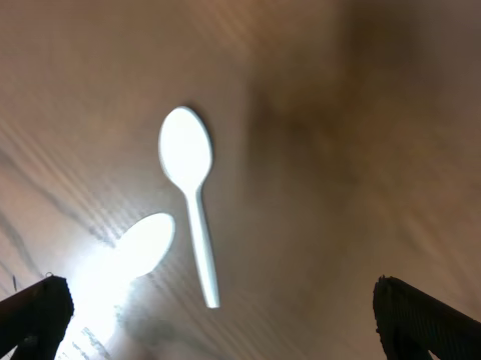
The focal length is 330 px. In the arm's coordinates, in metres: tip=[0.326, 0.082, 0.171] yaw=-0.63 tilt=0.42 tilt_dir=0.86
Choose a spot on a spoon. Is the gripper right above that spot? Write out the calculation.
Spoon: pixel (183, 140)
Spot straight below the gripper: (210, 213)
Error right in the picture: about -0.022 m
Error up in the picture: about 0.061 m
Picture right, in the arm's axes = (cos(yaw), sin(yaw)) = (cos(-0.63), sin(-0.63)) = (0.808, -0.589)
Picture up, in the arm's axes = (-sin(yaw), cos(yaw)) = (0.589, 0.808)
Move = error right * picture right + error up * picture up = -0.022 * (0.808, -0.589) + 0.061 * (0.589, 0.808) = (0.018, 0.062) m
Goal = tip + move = (0.326, 0.082) + (0.018, 0.062) = (0.344, 0.144) m
Distance to move = sqrt(0.018^2 + 0.062^2) = 0.065 m
Lined up (within 0.02 m)? 0.065 >= 0.02, so no
